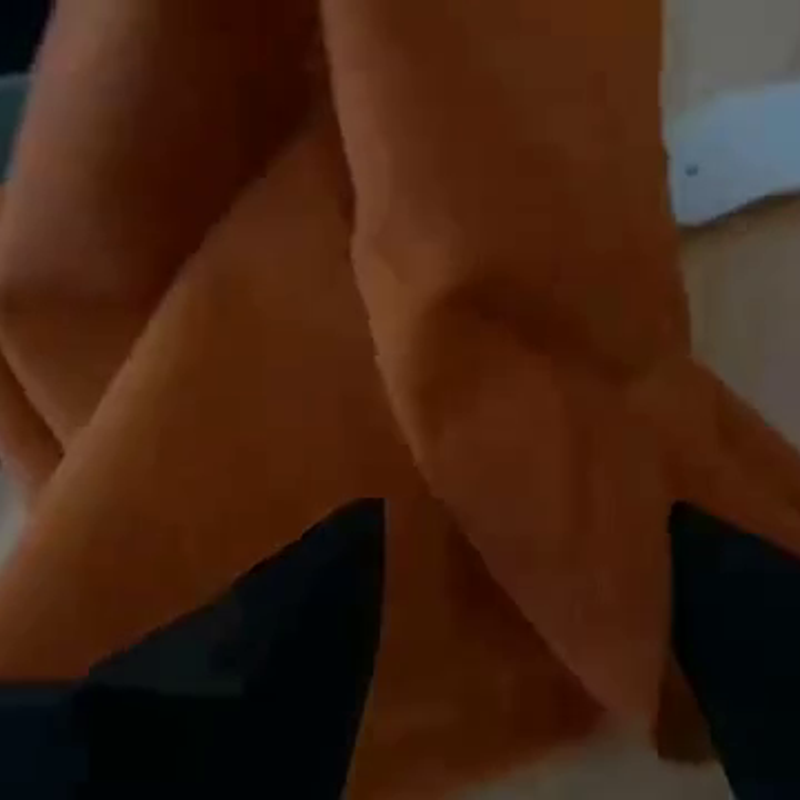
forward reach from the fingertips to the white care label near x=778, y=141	100 millimetres
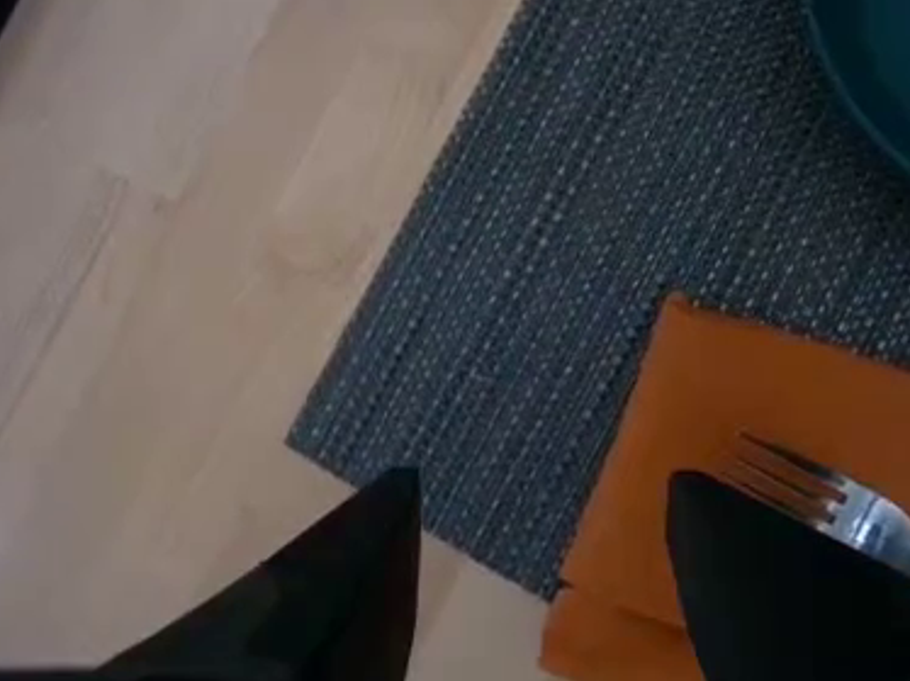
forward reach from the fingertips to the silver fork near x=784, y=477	107 millimetres
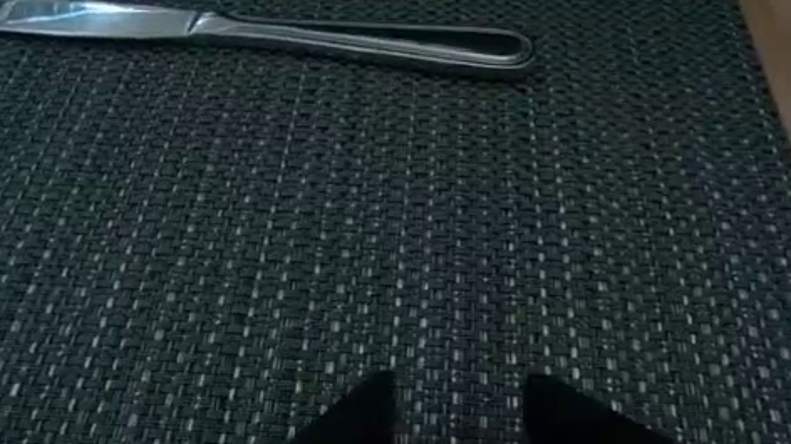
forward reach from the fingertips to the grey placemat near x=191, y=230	48 millimetres
